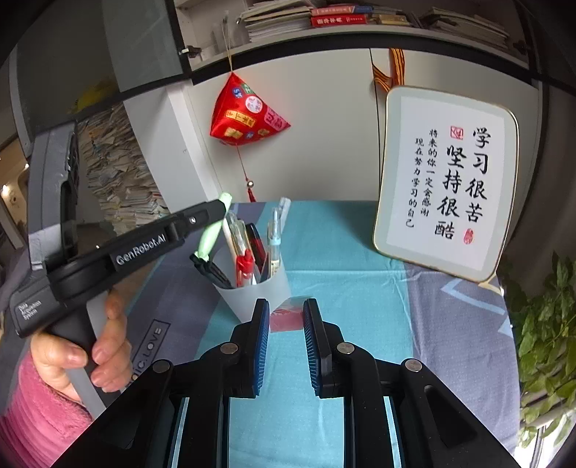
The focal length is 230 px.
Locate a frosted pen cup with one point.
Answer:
[258,293]

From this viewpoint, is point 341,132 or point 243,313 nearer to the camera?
point 243,313

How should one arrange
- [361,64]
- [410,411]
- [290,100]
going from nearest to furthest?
[410,411]
[361,64]
[290,100]

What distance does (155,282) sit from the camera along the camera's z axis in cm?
34.4

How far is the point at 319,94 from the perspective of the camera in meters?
0.475

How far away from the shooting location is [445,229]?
0.790 ft

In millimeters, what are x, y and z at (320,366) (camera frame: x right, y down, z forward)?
(11, 44, 66)

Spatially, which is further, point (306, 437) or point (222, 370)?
point (306, 437)

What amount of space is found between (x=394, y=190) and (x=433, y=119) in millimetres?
115

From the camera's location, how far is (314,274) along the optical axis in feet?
0.988

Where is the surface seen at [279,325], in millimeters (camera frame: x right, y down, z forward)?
(-5, 54, 124)

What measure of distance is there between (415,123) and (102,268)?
33.4cm

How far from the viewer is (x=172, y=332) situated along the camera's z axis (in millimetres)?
261

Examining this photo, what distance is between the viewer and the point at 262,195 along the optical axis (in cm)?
73.0

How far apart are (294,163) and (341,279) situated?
1.412 feet

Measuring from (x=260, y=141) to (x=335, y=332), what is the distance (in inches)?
23.95

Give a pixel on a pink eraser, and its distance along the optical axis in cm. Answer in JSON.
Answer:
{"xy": [287, 319], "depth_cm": 12.2}

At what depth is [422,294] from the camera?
0.781 feet

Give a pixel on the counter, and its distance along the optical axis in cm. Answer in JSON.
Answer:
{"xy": [360, 253], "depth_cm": 31.5}

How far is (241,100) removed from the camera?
1.473 feet
